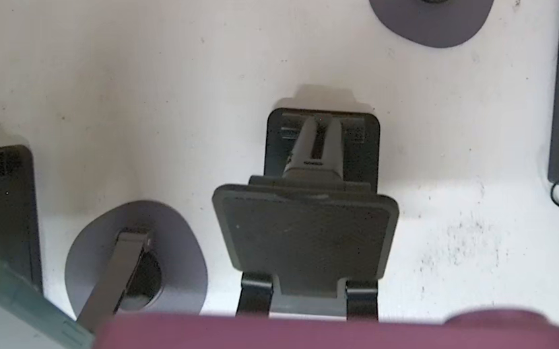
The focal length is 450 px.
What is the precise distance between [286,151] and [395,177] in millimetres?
69

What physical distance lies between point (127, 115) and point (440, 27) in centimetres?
20.4

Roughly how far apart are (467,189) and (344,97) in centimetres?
9.5

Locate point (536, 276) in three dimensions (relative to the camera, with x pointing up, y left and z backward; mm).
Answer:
(-59, -160, -275)

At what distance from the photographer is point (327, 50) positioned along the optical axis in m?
0.28

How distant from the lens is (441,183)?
278mm

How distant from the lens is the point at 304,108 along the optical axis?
285 mm

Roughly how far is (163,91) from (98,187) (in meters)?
0.07

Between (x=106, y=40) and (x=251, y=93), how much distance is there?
0.10 metres

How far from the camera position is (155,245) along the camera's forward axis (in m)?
0.30

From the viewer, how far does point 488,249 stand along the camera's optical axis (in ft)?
0.91

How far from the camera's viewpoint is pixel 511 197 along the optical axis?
0.27 meters

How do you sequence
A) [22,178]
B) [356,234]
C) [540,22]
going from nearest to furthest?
1. [356,234]
2. [540,22]
3. [22,178]

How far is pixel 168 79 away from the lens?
295 millimetres

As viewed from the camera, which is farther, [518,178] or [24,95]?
[24,95]

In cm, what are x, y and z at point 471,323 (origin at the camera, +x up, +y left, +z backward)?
(-1.8, -2.6, -6.2)

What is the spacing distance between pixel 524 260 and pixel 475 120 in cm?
8.7

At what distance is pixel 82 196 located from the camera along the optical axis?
12.17 inches

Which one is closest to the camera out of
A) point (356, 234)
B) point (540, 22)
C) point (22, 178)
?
point (356, 234)

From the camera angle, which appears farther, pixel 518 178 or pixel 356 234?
pixel 518 178

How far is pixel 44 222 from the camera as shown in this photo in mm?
314

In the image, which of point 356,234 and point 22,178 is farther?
point 22,178

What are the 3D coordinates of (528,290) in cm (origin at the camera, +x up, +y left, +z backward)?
(-6.7, -15.5, -27.7)
